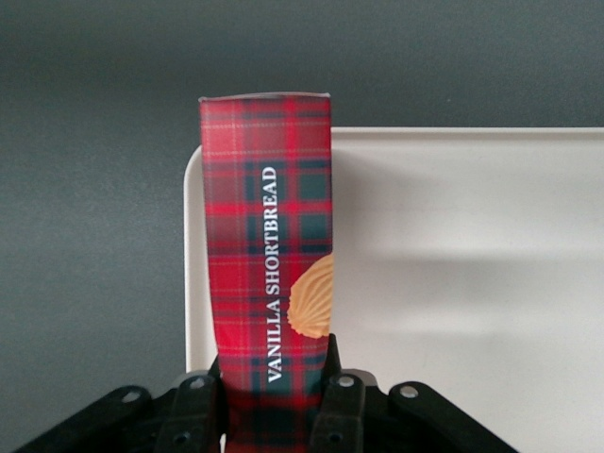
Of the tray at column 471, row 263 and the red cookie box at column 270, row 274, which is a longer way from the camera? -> The tray
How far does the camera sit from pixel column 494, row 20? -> 23.4 cm
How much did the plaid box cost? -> The photo can't show that.
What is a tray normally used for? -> A tray is normally used for holding or carrying things.
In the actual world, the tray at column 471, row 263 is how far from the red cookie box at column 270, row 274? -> 16.8 cm
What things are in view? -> A red plaid box of vanilla shortbread, a white tray, a dark grey surface and the black fingers of a gripper are in view.
